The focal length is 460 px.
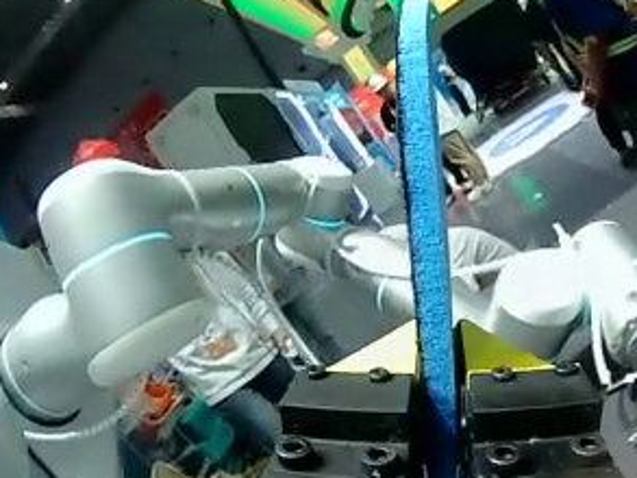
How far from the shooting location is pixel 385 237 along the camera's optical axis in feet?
2.219

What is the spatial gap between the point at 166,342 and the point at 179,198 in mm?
142

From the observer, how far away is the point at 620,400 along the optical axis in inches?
17.07

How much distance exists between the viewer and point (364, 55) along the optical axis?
719.3 centimetres

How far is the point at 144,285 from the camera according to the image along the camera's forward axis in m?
0.380

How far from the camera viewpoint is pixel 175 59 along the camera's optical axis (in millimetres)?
7104

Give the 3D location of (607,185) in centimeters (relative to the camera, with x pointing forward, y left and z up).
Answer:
(270.7, -197.2, 32.0)

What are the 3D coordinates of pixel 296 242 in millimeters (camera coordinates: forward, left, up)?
(712, 34, -5)

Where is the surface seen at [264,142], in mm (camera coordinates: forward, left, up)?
(5938, 734, 1233)

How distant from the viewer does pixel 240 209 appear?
1.755 ft

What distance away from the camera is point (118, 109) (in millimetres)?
7236

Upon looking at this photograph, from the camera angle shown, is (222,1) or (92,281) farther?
(222,1)

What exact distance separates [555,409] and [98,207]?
39.3cm

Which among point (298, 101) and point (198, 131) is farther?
point (298, 101)

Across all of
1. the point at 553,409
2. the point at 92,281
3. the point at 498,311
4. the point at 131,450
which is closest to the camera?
the point at 553,409

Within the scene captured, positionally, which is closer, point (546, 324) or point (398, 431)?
point (398, 431)

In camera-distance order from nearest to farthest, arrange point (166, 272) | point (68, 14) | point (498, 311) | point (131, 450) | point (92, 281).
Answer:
point (92, 281) < point (166, 272) < point (498, 311) < point (131, 450) < point (68, 14)

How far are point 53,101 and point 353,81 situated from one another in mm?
5574

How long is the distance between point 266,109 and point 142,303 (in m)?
6.263

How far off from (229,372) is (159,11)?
733.0cm

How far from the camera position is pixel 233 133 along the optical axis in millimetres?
5601

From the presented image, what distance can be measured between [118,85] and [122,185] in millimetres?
7942

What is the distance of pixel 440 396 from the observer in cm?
9.5
